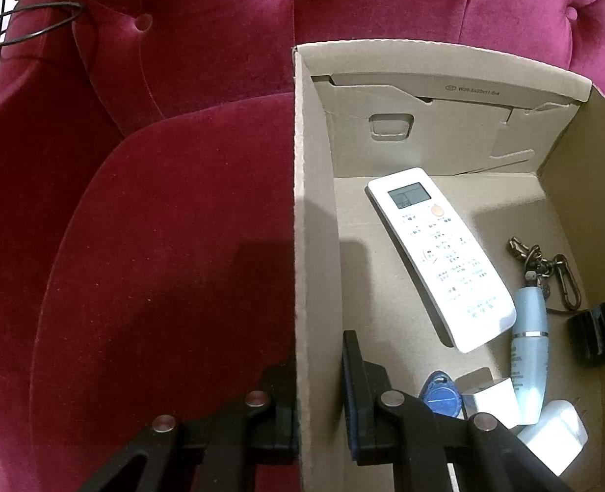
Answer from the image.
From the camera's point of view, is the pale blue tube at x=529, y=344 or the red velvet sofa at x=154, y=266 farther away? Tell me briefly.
My answer is the red velvet sofa.
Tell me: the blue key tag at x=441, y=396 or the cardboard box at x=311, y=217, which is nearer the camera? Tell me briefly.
The cardboard box is nearer.
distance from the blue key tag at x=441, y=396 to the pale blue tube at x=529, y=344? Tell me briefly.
The distance is about 2.4 inches.
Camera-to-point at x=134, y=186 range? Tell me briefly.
Approximately 10.8 inches.
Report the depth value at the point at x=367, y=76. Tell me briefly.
The camera is 6.0 inches from the point at x=367, y=76.
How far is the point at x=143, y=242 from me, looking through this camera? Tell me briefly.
About 9.2 inches from the camera.
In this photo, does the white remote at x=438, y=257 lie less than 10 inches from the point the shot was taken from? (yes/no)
yes
